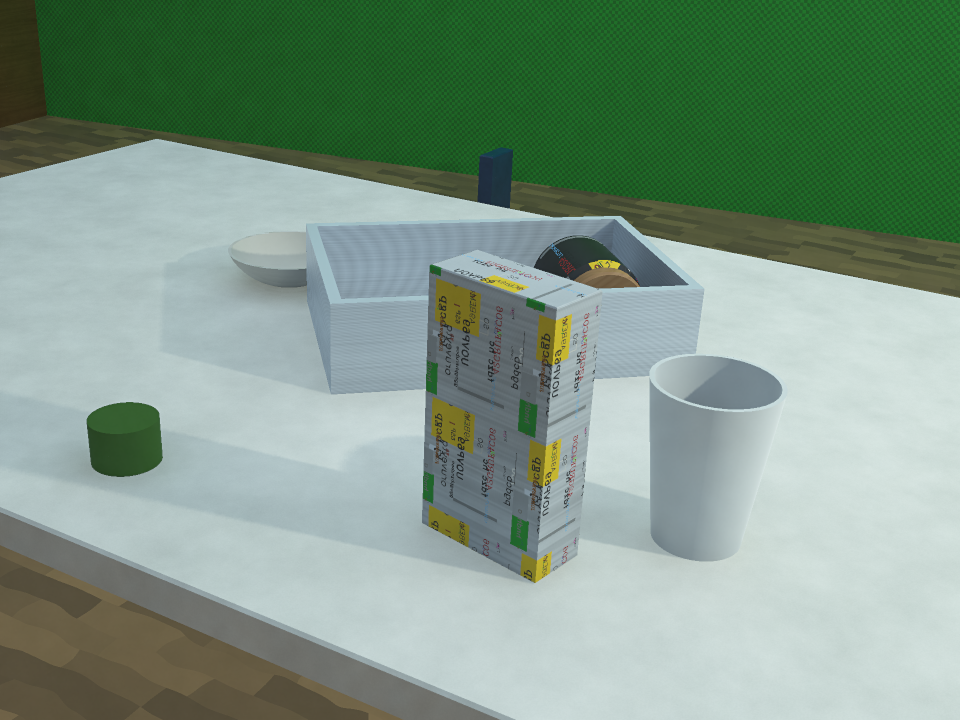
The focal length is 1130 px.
(1) Work out how far the box at (508, 409) is from the camera's viewpoint.
[1] 0.63 m
[2] 0.43 m
Solution: 1
(2) Is the separation between the cap at (124, 439) and the camera under 0.5 m?
[1] Yes
[2] No
Solution: 2
(3) How do the cup at (708, 450) and the bowl at (273, 256) compare, which is closer to the camera?
[1] the bowl
[2] the cup
Solution: 2
(4) How far into the scene is the point at (645, 579), counting from the camera?
[1] 0.67 m
[2] 0.37 m
Solution: 1
(5) Tell me the distance between the camera and the point at (657, 525).
[1] 0.69 m
[2] 1.87 m
[3] 1.14 m
Solution: 1
(6) Not the pixel distance, the real one: how far is the box at (508, 409) from the cap at (124, 439)?
[1] 0.44 m
[2] 0.27 m
[3] 0.16 m
Solution: 2
(7) is the point at (17, 91) behind the point at (34, 201) depth-wise
[1] No
[2] Yes
Solution: 2
(8) Please report the distance between the lens and the point at (273, 283).
[1] 1.06 m
[2] 1.63 m
Solution: 1
